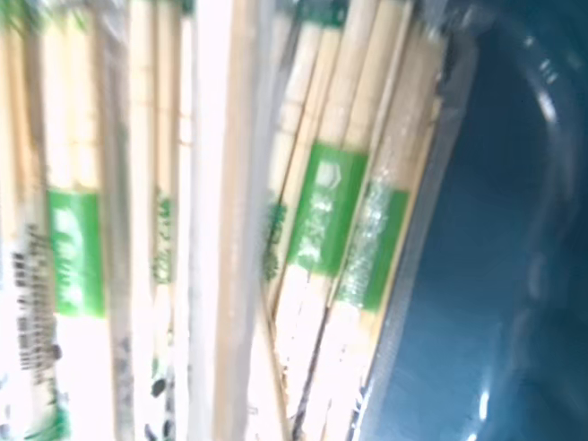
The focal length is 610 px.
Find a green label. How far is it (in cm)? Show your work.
Location: (335, 167)
Edge pixels: (311, 271), (341, 147)
Size in pixels = √((341 − 311)² + (271 − 147)²) = 128 px
Real size ≈ 2.6 cm
Distance from the camera = focal length × real size / size in pixels = 610 × 2.6 / 128 = 12.4 cm
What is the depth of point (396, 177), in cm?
13.1
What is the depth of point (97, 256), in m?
0.13
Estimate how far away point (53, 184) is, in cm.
12.8
